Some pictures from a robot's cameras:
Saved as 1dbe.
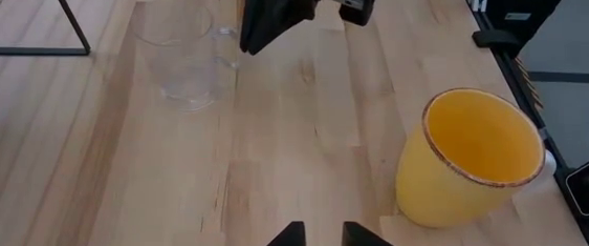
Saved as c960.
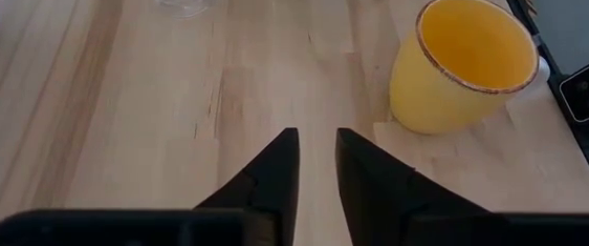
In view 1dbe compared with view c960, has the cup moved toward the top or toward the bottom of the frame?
toward the bottom

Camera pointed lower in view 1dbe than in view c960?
no

